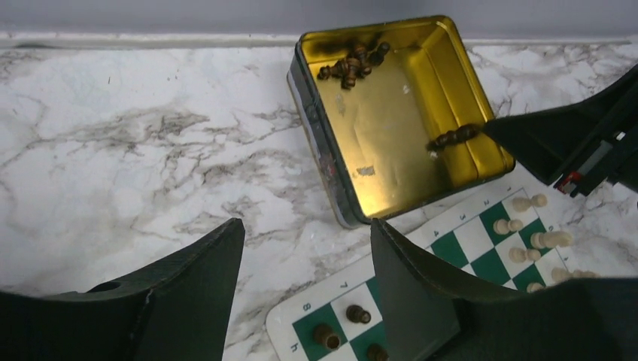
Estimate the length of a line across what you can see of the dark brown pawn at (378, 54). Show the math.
True size ≈ 2.8 cm
Endpoints: (369, 64), (389, 44)
Apparent size = √((389 - 369)² + (64 - 44)²) = 28 px
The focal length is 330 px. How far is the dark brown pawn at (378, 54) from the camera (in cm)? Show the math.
Distance from the camera = focal length × true size / apparent size = 330 × 2.8 / 28 = 33.0 cm
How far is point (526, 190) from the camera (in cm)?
37.0
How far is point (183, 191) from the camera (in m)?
0.273
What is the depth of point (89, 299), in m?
0.054
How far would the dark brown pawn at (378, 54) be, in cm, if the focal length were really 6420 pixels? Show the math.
Distance from the camera = focal length × true size / apparent size = 6420 × 2.8 / 28 = 642.0 cm
